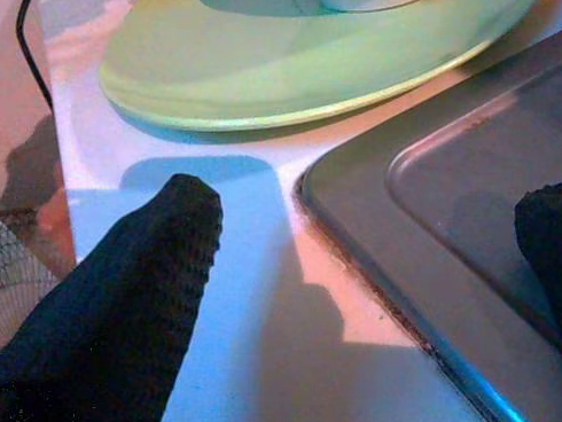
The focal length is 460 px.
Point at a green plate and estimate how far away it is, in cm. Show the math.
Pixel: (227, 47)
Endpoints: (101, 64), (528, 8)
Span in pixels = √((528 - 101)² + (64 - 8)²) = 431 px
True span ≈ 19.7 cm
Depth = focal length × true span / span in pixels = 460 × 19.7 / 431 = 21.0 cm
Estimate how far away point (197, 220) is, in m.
0.086
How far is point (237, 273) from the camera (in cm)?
12.9
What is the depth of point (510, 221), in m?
0.116
